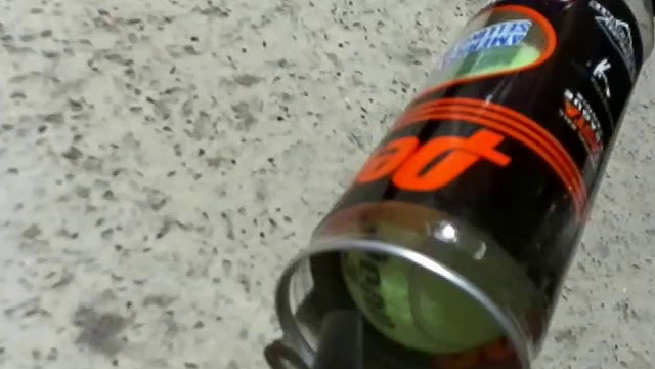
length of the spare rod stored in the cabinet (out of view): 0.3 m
what is distance between point (57, 110) and the can at (495, 128)
Reply in plain English.
The real-world distance between point (57, 110) and the can at (495, 128) is approximately 0.130 meters.
how far is it point (467, 251) to point (418, 113)
Reply in plain English.
The direct distance between point (467, 251) and point (418, 113) works out to 0.063 meters.
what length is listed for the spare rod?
0.3 m
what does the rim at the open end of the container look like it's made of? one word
Metal
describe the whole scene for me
A clear cylindrical can with a black and orange label lies at an angle on a pale speckled surface. Its open end, with a silver rim, faces the camera, and a yellow-green tennis ball is visible inside. A dark object, possibly part of the gripper, is at the bottom edge near the rim.
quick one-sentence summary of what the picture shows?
A close-up, slightly blurry view of an open tennis ball can with a ball inside, against a light speckled surface.
